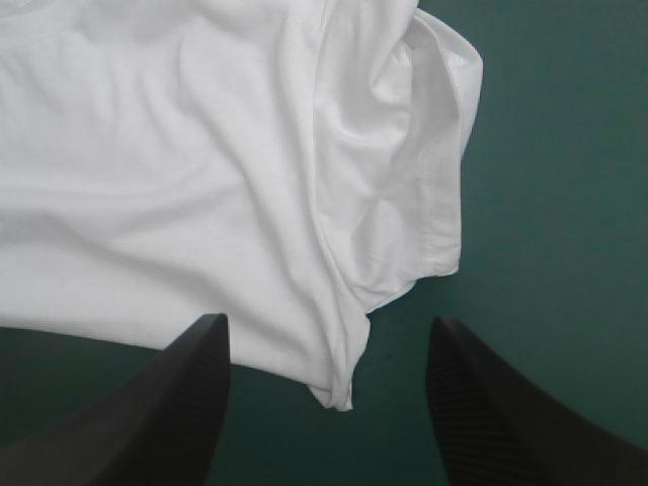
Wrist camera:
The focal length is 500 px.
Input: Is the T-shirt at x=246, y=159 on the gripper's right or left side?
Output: Left.
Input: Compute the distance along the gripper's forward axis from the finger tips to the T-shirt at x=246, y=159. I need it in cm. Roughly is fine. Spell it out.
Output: Twenty centimetres.
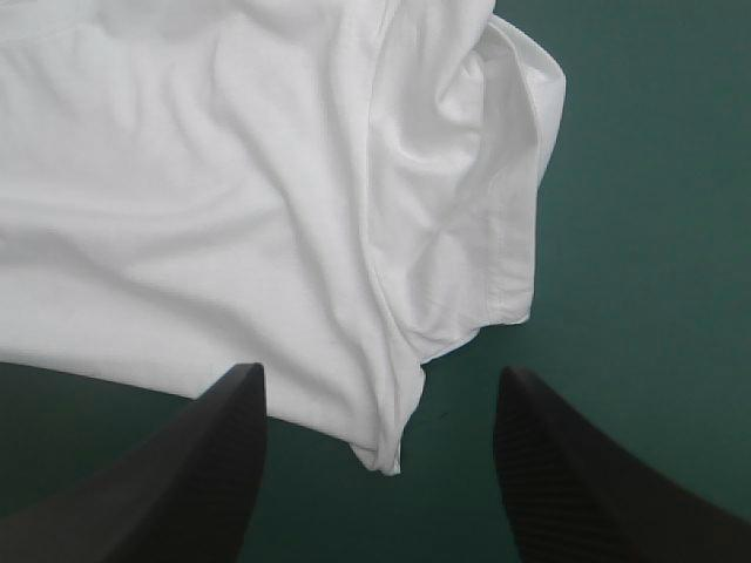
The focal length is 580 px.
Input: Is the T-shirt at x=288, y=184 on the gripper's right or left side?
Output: Left.
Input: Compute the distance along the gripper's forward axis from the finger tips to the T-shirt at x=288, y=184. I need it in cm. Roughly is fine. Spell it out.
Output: Twenty centimetres.
